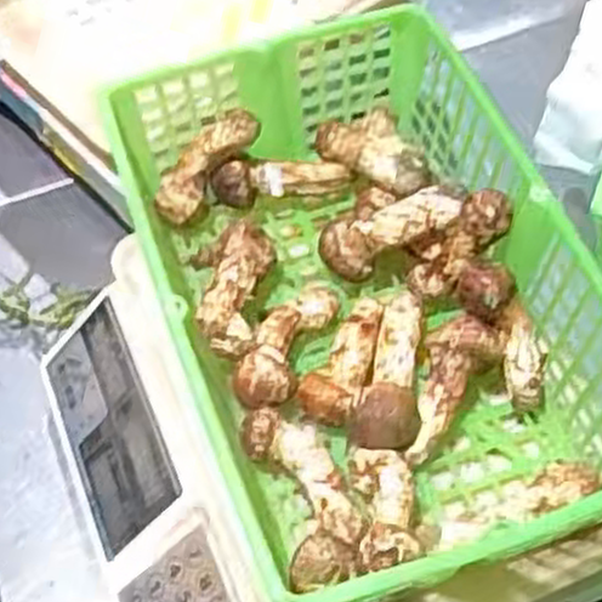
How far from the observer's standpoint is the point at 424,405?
0.526 meters

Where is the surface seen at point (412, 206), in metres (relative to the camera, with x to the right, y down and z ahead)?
(0.068, -0.057, 0.574)

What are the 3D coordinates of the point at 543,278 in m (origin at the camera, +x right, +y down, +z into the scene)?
(0.141, -0.013, 0.544)

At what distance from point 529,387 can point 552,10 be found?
63.1 cm

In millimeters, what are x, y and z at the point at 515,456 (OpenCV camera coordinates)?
(126, 92, 543)

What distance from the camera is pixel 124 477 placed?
0.602 meters

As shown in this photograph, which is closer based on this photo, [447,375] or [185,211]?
[447,375]

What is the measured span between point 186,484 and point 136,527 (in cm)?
5.1

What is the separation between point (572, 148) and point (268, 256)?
326 mm

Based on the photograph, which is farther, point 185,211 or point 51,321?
point 51,321

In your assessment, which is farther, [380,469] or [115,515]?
[115,515]

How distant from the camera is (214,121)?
1.973 feet

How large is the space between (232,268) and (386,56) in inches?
7.17

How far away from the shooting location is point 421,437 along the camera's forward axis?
1.688ft

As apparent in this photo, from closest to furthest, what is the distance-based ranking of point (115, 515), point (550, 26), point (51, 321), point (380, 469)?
point (380, 469), point (115, 515), point (51, 321), point (550, 26)

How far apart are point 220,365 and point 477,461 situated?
0.530 ft

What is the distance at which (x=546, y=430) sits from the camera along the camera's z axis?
551 mm

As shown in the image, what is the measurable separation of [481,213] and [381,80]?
0.144 metres

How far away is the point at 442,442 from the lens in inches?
21.27

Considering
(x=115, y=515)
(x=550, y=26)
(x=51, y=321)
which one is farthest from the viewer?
(x=550, y=26)

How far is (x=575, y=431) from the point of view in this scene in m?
0.546

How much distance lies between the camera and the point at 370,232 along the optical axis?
0.578 meters

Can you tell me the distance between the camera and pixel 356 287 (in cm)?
60.3
